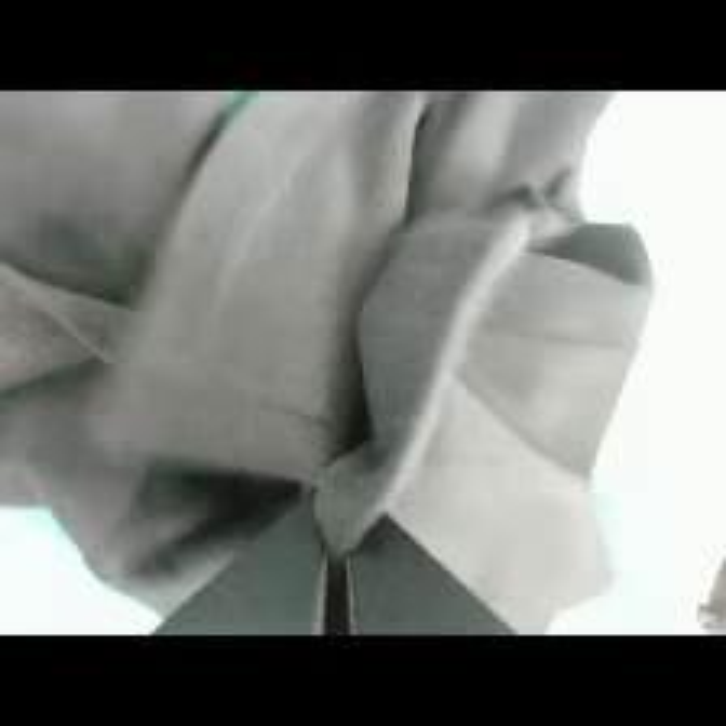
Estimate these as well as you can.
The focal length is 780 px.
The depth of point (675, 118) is 26.7 cm.
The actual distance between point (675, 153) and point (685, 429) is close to 10.4 cm.
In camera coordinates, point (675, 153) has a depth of 26.9 cm.
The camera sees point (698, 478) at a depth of 31.2 cm.
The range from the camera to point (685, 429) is 30.1 cm.
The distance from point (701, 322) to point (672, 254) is 3.5 cm.
